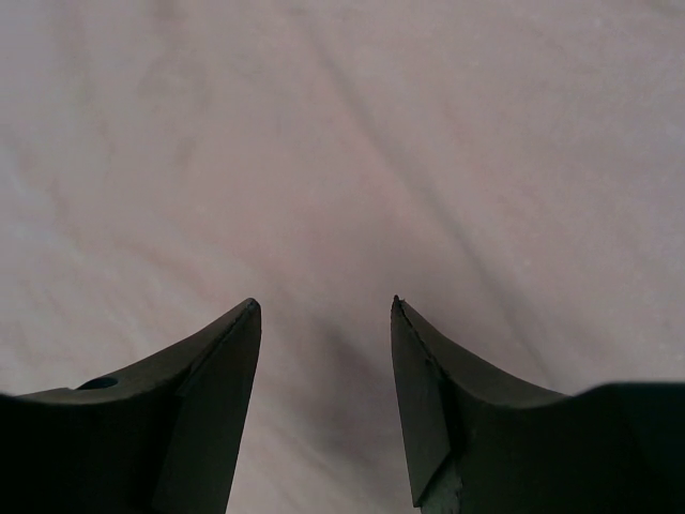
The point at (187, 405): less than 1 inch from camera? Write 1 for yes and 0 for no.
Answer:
0
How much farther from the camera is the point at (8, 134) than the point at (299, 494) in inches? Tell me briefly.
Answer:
Around 1.5 inches deeper.
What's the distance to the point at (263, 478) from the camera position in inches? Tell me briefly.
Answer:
Roughly 9.0 inches.
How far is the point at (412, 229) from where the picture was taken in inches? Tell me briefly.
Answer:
Estimated at 8.1 inches.
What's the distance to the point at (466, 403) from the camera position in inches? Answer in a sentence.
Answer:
I'd estimate 2.6 inches.
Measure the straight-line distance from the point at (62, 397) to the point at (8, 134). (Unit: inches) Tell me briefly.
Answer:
About 11.0 inches.
